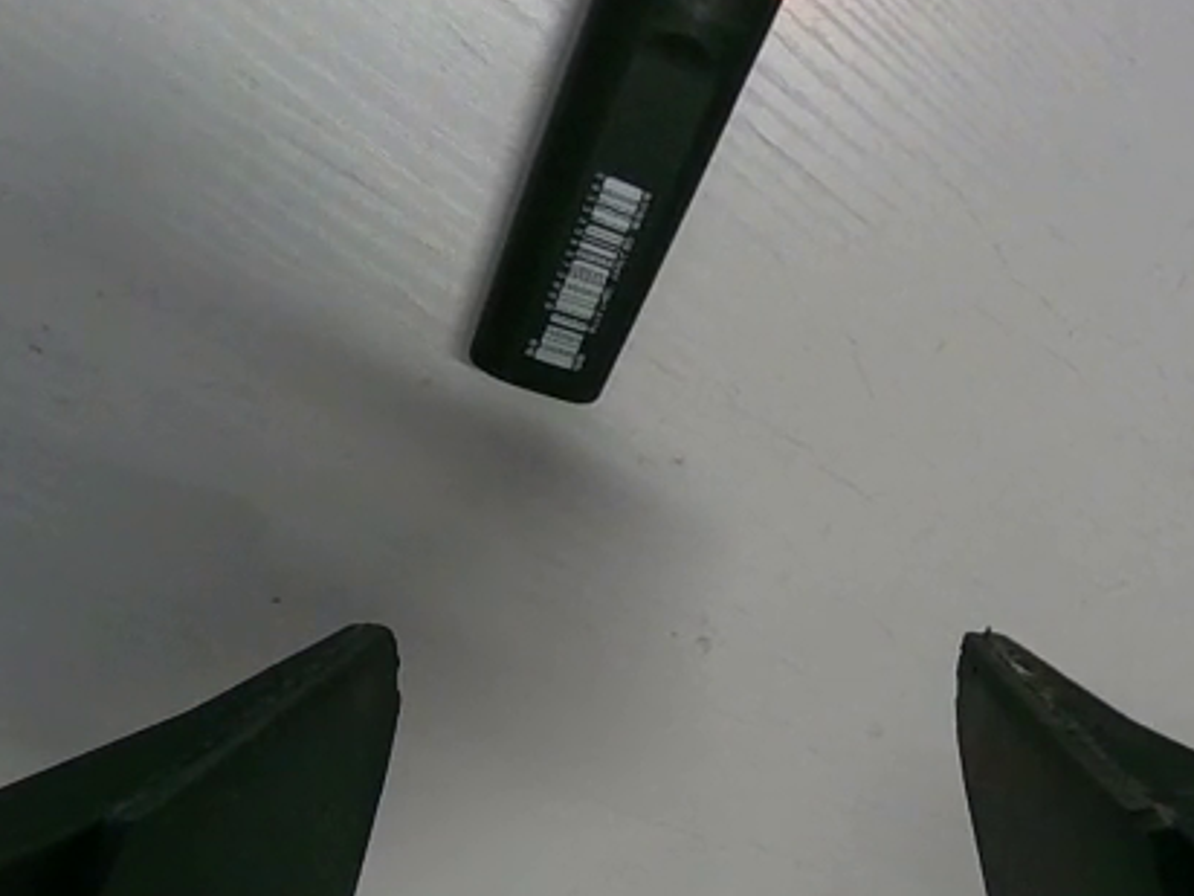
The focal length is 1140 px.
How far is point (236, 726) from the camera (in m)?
0.106
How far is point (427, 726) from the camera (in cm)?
22.8
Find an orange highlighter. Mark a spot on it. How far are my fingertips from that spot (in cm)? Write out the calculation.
Where the fingertips would meet: at (670, 655), depth ≈ 14.9 cm
Orange highlighter: at (650, 97), depth ≈ 17.4 cm
Forward = object depth − fingertip depth = 17.4 − 14.9 = 2.5 cm
Right of the fingertips ≈ -0.4 cm
Down from the fingertips ≈ -8.3 cm
Total distance = √(forward² + right² + down²) = √(2.5² + (-0.4)² + (-8.3)²) = 8.7 cm
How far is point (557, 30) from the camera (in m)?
0.178
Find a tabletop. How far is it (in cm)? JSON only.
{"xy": [1024, 256], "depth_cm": 22.4}
